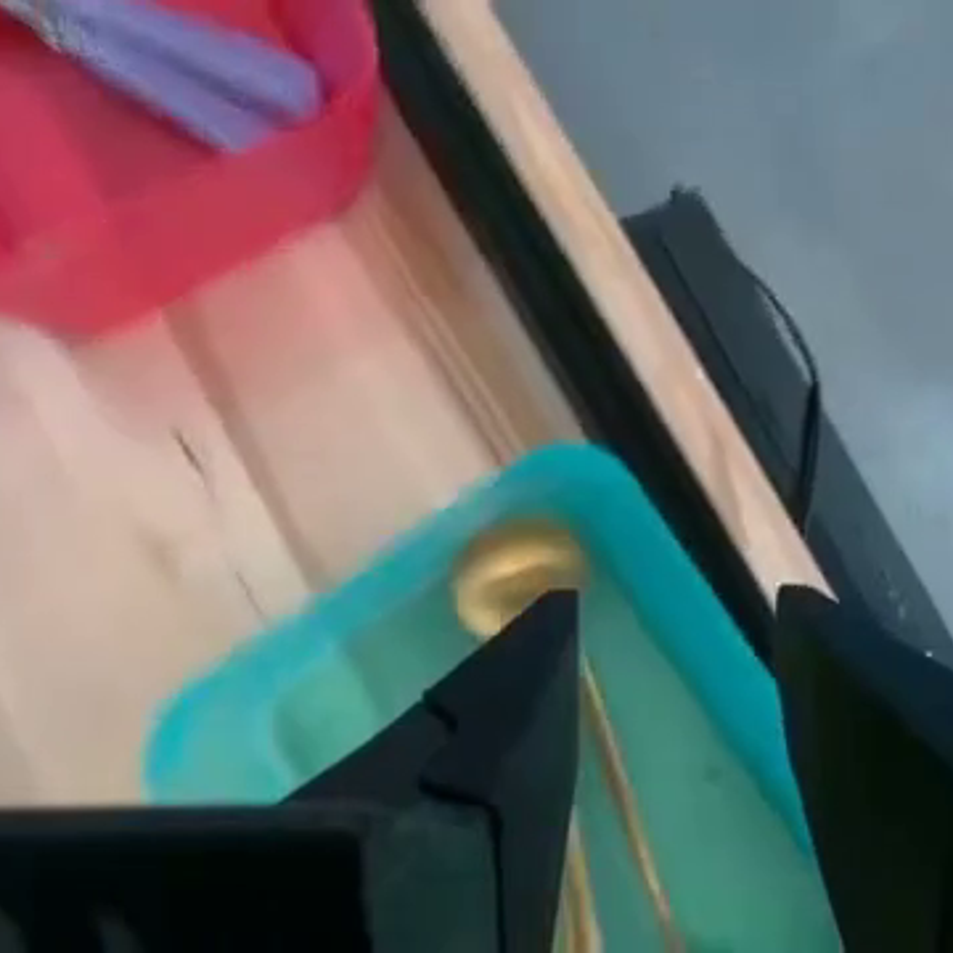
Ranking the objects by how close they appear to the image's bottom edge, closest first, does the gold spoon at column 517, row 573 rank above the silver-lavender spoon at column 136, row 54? yes
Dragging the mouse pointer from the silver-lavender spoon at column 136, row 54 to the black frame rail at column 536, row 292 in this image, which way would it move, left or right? right
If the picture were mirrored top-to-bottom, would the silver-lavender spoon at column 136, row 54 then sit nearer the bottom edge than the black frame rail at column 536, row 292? yes
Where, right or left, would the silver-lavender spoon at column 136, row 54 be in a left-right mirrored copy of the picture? right
